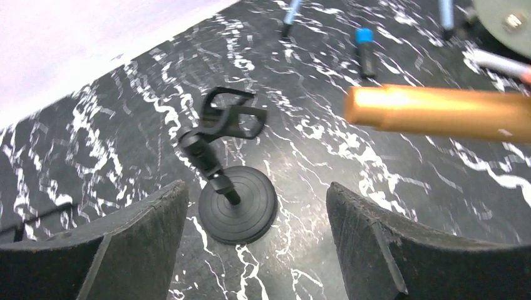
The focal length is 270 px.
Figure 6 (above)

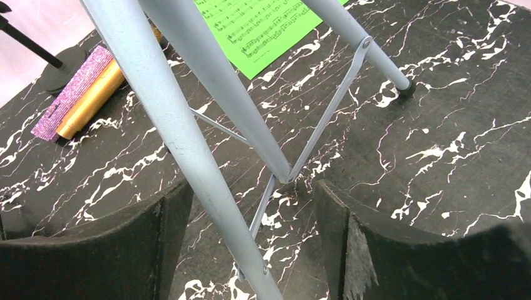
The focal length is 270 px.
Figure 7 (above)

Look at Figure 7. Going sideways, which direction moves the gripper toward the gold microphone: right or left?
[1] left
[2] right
[1]
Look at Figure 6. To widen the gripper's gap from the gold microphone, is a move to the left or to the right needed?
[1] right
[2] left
[2]
